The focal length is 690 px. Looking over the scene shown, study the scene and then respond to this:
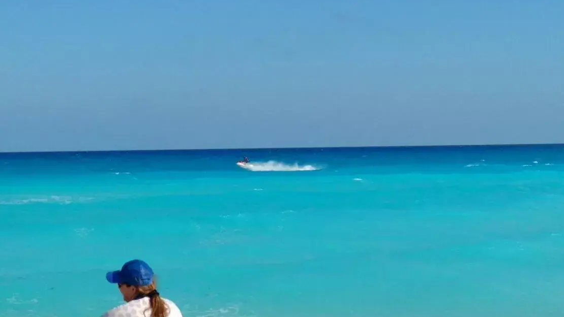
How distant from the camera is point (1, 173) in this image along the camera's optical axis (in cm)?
4869

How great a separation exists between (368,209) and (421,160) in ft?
156

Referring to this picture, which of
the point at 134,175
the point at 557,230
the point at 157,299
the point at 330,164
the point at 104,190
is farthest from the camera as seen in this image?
the point at 330,164

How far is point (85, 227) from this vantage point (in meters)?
18.7

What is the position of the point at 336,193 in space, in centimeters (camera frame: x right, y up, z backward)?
(236, -151, -2986)

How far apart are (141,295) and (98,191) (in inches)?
1164

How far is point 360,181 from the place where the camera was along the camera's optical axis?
37524 millimetres

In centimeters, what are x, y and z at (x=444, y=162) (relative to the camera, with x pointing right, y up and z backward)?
(1491, -35, -6305)

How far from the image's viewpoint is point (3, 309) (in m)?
9.39

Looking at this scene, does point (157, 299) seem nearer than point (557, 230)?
Yes

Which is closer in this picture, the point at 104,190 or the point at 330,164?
the point at 104,190

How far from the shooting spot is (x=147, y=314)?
337 cm

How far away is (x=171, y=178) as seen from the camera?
42.3 m

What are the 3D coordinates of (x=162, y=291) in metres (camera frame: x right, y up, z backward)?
(-1.86, -2.08, -10.78)

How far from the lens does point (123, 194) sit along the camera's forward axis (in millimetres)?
29834

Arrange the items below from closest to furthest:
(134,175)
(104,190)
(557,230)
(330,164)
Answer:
(557,230)
(104,190)
(134,175)
(330,164)

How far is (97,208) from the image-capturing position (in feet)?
79.2

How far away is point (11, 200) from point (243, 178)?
17.0m

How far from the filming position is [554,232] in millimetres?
17044

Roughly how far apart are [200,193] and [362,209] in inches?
374

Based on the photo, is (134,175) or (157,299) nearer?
(157,299)

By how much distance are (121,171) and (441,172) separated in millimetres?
22586

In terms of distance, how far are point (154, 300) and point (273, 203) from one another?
864 inches
